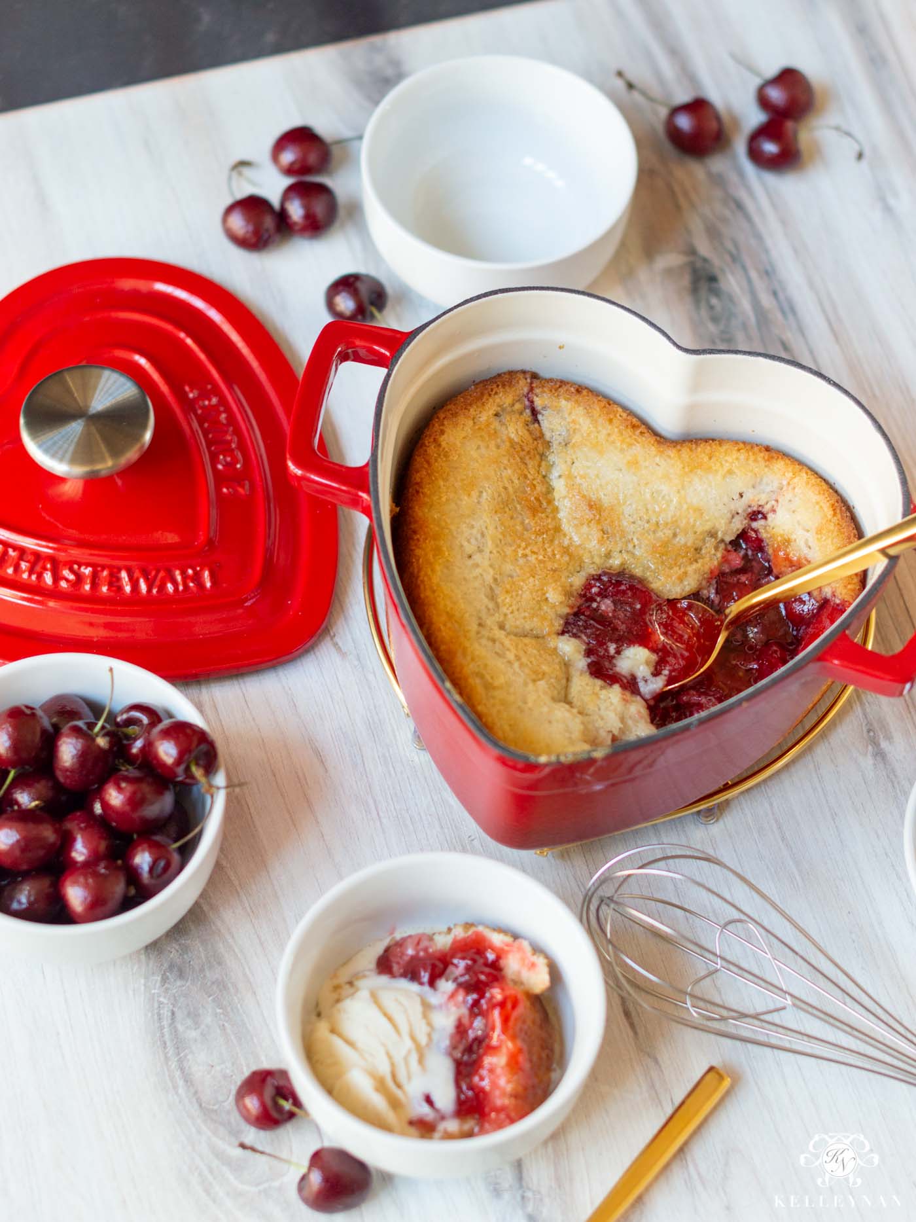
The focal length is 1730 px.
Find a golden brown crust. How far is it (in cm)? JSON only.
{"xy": [569, 528], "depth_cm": 65.5}
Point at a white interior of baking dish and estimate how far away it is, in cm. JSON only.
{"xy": [640, 387], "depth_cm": 65.8}
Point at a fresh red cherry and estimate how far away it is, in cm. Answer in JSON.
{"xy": [687, 121], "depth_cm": 77.8}
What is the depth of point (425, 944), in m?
0.601
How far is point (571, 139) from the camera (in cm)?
76.0
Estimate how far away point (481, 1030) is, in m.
0.582
